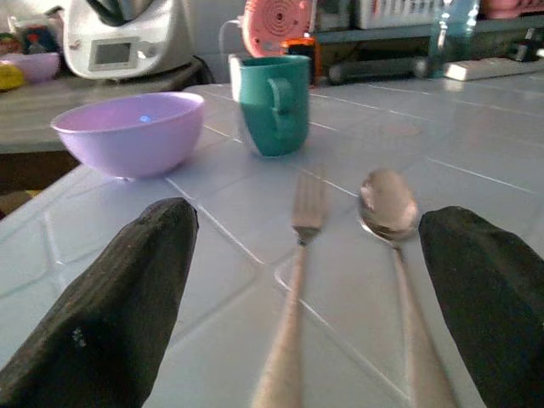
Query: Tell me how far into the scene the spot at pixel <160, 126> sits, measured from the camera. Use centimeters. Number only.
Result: 30.2
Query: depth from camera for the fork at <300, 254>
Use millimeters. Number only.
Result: 223
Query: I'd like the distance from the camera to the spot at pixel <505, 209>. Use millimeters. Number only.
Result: 254
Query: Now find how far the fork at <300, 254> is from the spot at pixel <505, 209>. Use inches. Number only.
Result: 6.3
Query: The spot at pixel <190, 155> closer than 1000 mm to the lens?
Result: yes
